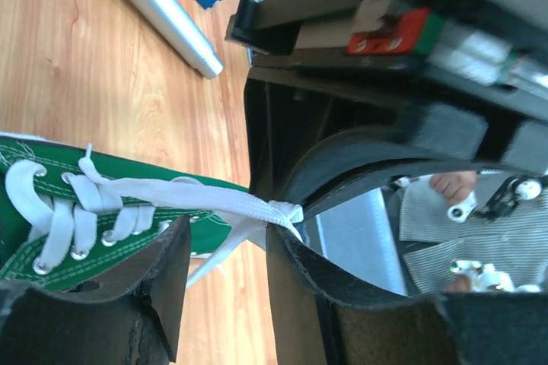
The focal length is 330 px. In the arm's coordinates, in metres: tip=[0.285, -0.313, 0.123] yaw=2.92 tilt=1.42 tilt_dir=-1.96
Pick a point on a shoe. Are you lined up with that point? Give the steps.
Shoe: pixel (33, 209)
Spot straight below the gripper: (228, 224)
Error right in the picture ≈ -0.062 m
Error up in the picture ≈ 0.005 m
Picture right, in the arm's axes = (cos(yaw), sin(yaw)) = (cos(2.92), sin(2.92)) = (-0.976, 0.220)
Picture up, in the arm's axes = (-sin(yaw), cos(yaw)) = (-0.220, -0.976)
Move = error right × picture right + error up × picture up = -0.062 × (-0.976, 0.220) + 0.005 × (-0.220, -0.976) = (0.059, -0.019) m
New position = tip + move = (0.285, -0.313) + (0.059, -0.019) = (0.344, -0.332) m
Distance to move = √(0.059² + (-0.019)²) = 0.062 m
Lined up (within 0.02 m)? 0.062 ≥ 0.02, so no
